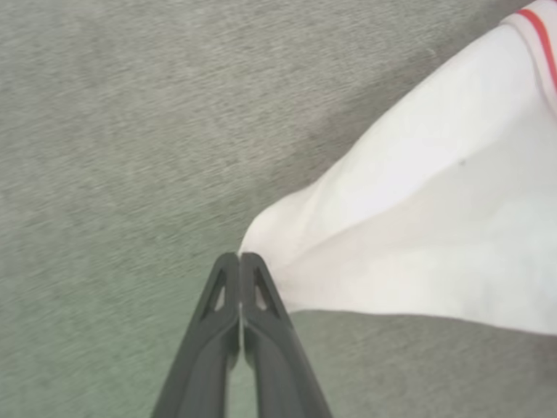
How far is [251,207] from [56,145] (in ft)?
0.28

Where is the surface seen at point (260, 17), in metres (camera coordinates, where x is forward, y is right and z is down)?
(0.150, -0.008, -0.081)

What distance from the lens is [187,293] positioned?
149 millimetres

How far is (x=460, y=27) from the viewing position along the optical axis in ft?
0.53

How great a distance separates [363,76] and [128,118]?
10.1 centimetres

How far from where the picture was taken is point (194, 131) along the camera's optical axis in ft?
0.48

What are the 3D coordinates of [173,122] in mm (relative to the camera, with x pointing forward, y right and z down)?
(146, -44, -36)

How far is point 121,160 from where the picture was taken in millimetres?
143

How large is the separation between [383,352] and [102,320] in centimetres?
12.1

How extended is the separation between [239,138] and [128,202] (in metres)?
0.05

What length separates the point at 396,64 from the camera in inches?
6.16

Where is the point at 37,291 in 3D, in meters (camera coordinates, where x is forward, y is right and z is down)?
(0.140, -0.101, 0.035)

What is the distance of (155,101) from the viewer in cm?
14.5

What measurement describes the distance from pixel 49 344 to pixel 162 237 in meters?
0.07

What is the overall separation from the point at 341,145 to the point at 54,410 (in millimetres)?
166

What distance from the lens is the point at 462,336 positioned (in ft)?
0.54

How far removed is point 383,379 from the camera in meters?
0.16

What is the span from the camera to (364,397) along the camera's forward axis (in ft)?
0.52
